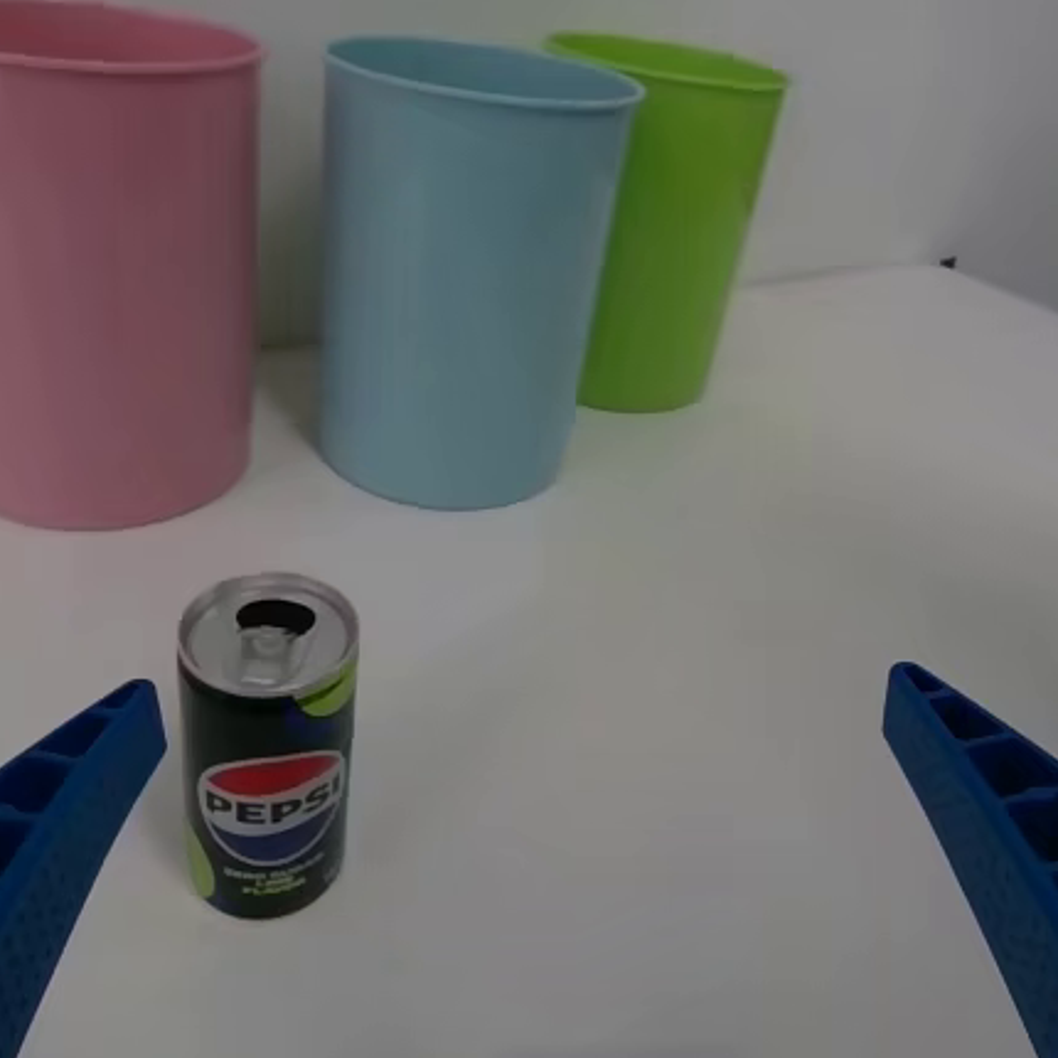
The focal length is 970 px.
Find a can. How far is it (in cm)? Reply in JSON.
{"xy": [269, 741], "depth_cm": 27.3}
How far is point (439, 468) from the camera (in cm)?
52.3
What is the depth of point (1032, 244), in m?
1.102
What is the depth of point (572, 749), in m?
0.392
